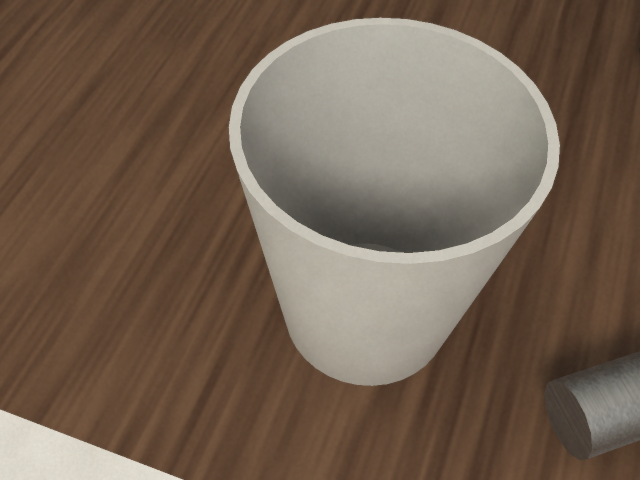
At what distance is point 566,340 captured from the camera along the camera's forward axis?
0.275 meters

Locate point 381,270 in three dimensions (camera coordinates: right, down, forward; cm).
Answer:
(1.5, 0.7, 17.8)

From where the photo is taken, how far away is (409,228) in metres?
0.280

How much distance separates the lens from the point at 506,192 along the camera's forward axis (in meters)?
0.223

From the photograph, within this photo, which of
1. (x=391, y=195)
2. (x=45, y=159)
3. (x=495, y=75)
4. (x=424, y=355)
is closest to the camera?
(x=495, y=75)

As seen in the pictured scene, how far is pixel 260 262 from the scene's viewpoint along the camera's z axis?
0.291m

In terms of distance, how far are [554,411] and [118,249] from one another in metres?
0.173

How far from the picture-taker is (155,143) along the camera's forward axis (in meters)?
0.325

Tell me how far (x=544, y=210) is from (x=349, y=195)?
3.56 inches

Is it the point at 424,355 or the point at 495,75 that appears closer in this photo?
the point at 495,75

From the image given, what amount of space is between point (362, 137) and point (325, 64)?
0.035 m

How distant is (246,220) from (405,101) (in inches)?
3.63

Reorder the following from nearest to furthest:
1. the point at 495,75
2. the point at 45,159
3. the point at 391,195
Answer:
the point at 495,75
the point at 391,195
the point at 45,159

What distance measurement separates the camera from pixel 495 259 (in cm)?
19.2

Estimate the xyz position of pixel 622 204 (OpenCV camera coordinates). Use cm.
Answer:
(12.7, -1.5, 31.2)

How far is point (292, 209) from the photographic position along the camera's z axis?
25.7 centimetres

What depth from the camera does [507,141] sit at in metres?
0.220

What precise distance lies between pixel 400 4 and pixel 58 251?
211 mm

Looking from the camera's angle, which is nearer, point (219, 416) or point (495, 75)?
point (495, 75)

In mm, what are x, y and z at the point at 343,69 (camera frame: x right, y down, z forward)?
(7, -53, 230)

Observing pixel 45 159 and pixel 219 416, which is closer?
pixel 219 416

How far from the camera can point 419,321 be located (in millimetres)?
210

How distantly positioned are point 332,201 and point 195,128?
0.300ft
